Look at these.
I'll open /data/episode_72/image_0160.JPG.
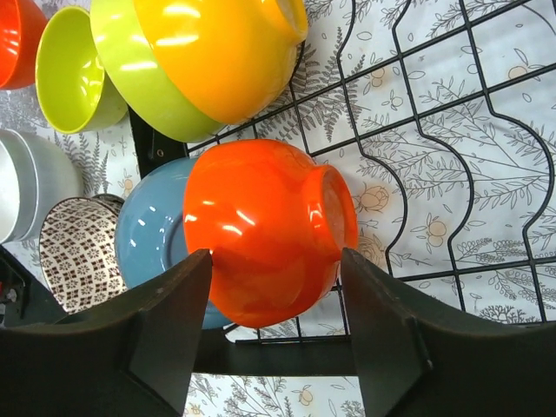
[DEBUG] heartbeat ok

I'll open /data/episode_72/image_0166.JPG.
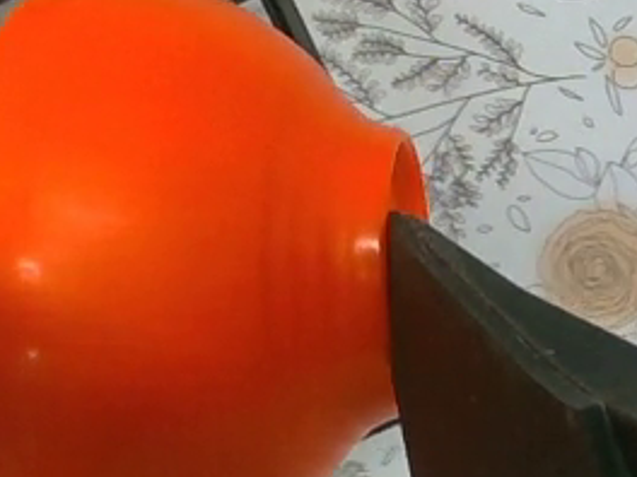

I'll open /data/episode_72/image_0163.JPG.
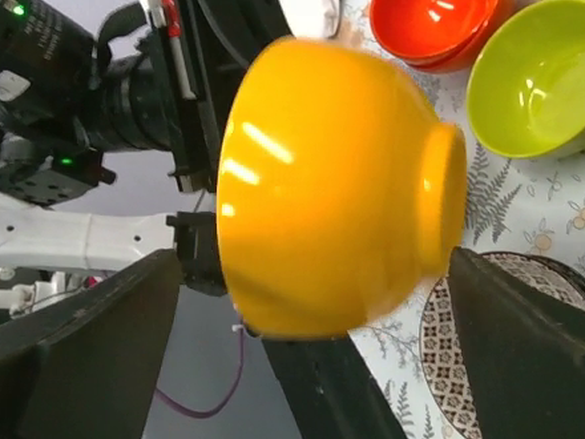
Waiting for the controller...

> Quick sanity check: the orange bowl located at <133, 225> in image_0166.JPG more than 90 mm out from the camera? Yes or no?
yes
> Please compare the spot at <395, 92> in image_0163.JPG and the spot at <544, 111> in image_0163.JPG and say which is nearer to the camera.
I'd say the spot at <395, 92> in image_0163.JPG.
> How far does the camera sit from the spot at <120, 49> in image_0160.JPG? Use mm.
About 177 mm.
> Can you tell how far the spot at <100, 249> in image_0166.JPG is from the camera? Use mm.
It's roughly 125 mm from the lens.
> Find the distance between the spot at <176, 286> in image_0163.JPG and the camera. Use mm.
Around 151 mm.
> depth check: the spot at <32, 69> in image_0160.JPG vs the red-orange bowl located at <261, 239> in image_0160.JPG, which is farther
The spot at <32, 69> in image_0160.JPG is the farther one.
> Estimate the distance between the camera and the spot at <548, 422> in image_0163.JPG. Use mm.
I'd estimate 86 mm.
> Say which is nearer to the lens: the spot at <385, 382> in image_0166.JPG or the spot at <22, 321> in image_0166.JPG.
The spot at <22, 321> in image_0166.JPG.
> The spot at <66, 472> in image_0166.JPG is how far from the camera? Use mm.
It's about 131 mm away.
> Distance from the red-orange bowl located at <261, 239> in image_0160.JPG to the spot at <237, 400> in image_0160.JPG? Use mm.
Straight line: 230 mm.
